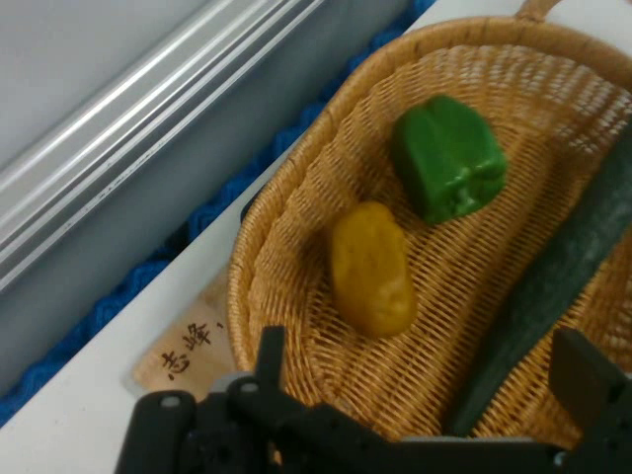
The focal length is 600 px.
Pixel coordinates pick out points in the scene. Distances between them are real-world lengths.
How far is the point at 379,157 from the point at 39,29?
0.868 feet

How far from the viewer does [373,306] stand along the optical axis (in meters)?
0.369

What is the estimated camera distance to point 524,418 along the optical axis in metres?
0.386

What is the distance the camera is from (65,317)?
0.639m

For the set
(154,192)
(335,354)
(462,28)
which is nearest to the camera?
(335,354)

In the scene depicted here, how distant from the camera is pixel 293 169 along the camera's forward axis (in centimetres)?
38.6

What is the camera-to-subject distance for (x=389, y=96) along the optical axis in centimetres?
45.6

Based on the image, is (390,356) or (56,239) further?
(56,239)

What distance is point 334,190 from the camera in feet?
1.446

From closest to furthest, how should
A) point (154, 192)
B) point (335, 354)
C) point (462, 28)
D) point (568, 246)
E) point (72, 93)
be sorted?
point (568, 246) → point (335, 354) → point (462, 28) → point (72, 93) → point (154, 192)

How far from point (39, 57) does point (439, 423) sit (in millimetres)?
385

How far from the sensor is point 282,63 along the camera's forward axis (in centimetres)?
71.9

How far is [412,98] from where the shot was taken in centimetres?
46.8

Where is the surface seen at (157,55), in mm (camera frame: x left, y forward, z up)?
(137, 519, 156)

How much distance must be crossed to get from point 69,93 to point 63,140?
0.039m

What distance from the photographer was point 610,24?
54.1 cm

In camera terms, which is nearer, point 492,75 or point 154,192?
point 492,75

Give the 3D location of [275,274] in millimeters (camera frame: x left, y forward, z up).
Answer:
(28, 406, -26)

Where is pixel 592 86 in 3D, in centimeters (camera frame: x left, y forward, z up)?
(-20.9, 45.6, 11.4)

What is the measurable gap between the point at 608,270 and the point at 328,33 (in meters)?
0.492

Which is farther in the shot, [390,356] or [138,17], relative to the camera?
[138,17]

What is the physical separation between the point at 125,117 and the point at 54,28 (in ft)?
0.277

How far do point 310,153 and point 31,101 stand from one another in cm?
22.8
